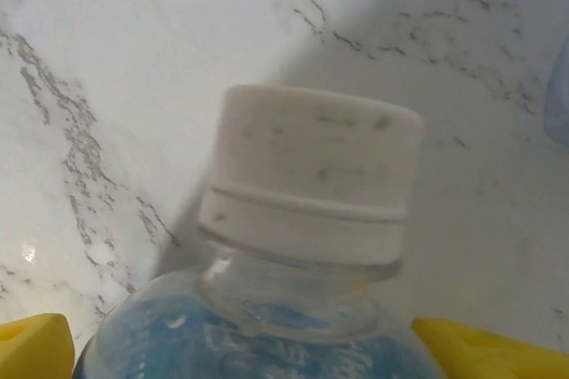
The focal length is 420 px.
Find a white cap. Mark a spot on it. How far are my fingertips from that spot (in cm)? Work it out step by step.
Where the fingertips would meet: at (238, 338), depth ≈ 9.5 cm
White cap: at (311, 181), depth ≈ 9.1 cm
Ahead = object depth − fingertip depth = 9.1 − 9.5 = -0.4 cm
Right of the fingertips ≈ 1.6 cm
Down from the fingertips ≈ -3.5 cm
Distance = √(ahead² + right² + down²) = √((-0.4)² + 1.6² + (-3.5)²) = 3.9 cm
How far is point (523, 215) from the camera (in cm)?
10.1
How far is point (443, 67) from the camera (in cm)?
9.4
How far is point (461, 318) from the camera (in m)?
0.106
